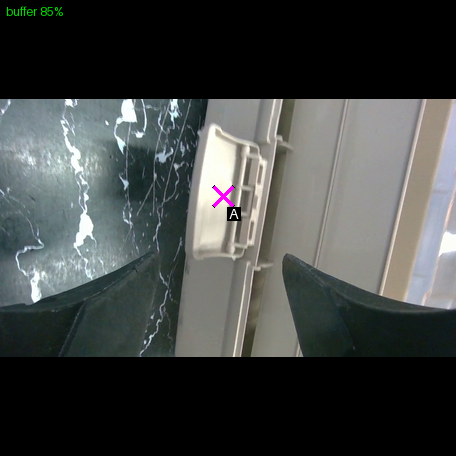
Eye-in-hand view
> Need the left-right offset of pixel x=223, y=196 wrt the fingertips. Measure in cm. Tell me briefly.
Best guess: 0.2cm to the right.
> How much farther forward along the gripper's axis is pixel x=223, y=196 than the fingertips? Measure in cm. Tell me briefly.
Approximately 3.9cm.
